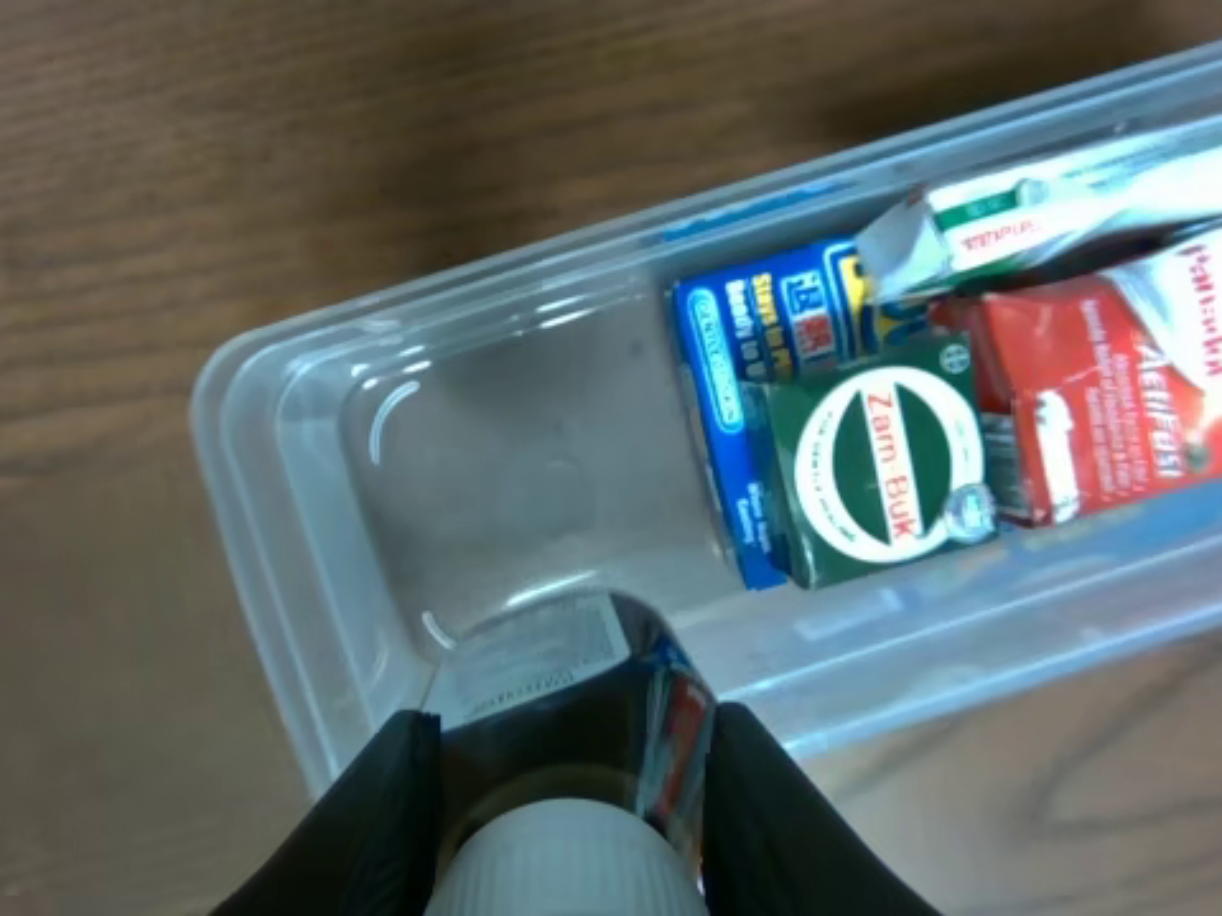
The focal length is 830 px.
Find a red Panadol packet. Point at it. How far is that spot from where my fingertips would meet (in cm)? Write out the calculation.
Where the fingertips would meet: at (541, 752), depth ≈ 9.5 cm
Red Panadol packet: at (1134, 354), depth ≈ 22.3 cm
Forward = object depth − fingertip depth = 22.3 − 9.5 = 12.8 cm
Right of the fingertips ≈ 16.0 cm
Down from the fingertips ≈ -6.2 cm
Total distance = √(forward² + right² + down²) = √(12.8² + 16.0² + (-6.2)²) = 21.4 cm
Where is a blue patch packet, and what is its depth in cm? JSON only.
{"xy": [777, 319], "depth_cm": 25.5}
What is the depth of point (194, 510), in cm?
28.5
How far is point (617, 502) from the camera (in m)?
0.289
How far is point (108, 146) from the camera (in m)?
0.276
